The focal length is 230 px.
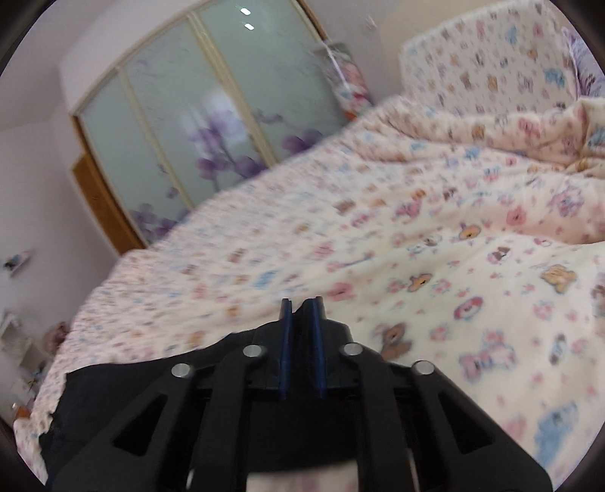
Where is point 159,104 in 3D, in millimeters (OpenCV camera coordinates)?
(-1281, -1263, 1503)

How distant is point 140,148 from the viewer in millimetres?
1659

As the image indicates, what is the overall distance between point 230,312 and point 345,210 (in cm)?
25.7

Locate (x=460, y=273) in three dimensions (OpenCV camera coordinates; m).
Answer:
(0.150, 0.026, 0.185)

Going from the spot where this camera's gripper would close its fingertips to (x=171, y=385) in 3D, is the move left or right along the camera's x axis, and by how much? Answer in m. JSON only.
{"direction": "left", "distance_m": 0.040}

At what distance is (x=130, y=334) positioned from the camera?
407mm

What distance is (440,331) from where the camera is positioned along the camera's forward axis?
0.16 m

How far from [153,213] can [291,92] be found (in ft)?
5.66

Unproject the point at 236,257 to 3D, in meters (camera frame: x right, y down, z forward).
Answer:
(-0.142, 0.023, 0.485)

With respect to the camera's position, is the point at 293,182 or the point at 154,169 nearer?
the point at 293,182

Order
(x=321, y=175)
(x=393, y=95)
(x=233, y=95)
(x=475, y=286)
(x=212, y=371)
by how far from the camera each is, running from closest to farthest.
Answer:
(x=212, y=371) → (x=475, y=286) → (x=321, y=175) → (x=393, y=95) → (x=233, y=95)

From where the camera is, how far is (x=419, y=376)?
0.194ft

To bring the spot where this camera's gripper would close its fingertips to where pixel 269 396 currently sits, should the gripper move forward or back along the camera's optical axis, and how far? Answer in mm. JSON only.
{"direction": "back", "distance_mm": 69}

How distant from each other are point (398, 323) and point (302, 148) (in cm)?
191.9

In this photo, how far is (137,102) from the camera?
4.721ft

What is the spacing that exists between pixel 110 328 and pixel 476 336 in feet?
2.70

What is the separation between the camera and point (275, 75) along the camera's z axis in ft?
5.10

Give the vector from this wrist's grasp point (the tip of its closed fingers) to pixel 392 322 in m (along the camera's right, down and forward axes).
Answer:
(0.081, 0.033, 0.065)

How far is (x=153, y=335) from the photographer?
1.175ft

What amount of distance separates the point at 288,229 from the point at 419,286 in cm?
30.9

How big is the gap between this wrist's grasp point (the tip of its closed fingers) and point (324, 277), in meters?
0.16

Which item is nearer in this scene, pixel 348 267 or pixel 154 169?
pixel 348 267

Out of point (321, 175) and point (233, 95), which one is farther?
point (233, 95)

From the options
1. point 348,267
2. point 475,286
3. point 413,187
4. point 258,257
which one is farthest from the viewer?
point 258,257

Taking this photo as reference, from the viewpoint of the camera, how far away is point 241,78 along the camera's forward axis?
5.005 feet

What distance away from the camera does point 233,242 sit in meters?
0.57

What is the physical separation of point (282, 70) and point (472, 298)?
81.25 inches
